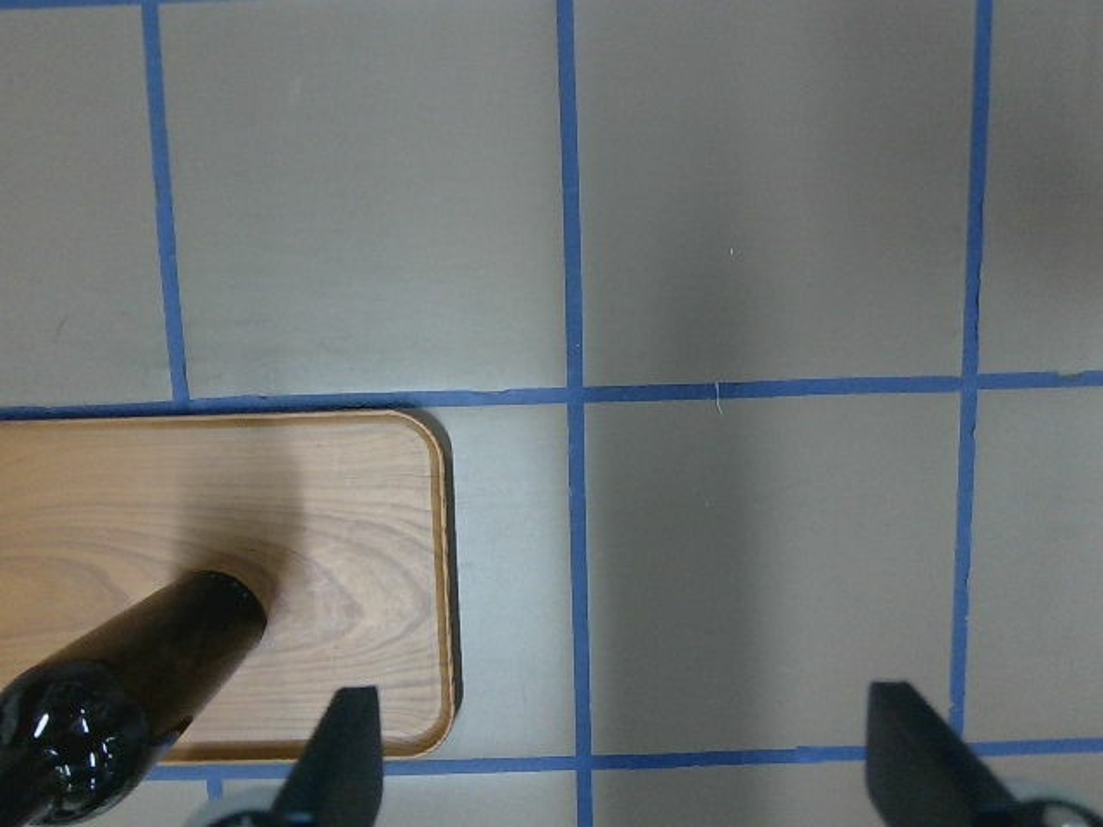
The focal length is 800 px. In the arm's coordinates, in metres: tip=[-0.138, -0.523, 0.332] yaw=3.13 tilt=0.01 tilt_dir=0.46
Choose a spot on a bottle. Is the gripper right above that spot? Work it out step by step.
Bottle: at (90, 715)
Going straight down, the gripper lands at: (581, 448)
Gap right in the picture: about -0.215 m
Gap up in the picture: about -0.089 m
Picture right, in the arm's axes = (cos(yaw), sin(yaw)) = (cos(3.13), sin(3.13)) = (-1.000, 0.012)
Picture up, in the arm's axes = (-sin(yaw), cos(yaw)) = (-0.012, -1.000)
Move = gap right * picture right + gap up * picture up = -0.215 * (-1.000, 0.012) + (-0.089) * (-0.012, -1.000) = (0.216, 0.086) m
Goal = tip + move = (-0.138, -0.523) + (0.216, 0.086) = (0.078, -0.437) m
Length of the move = sqrt(0.216^2 + 0.086^2) = 0.232 m
Lined up (within 0.02 m)? 0.232 >= 0.02, so no
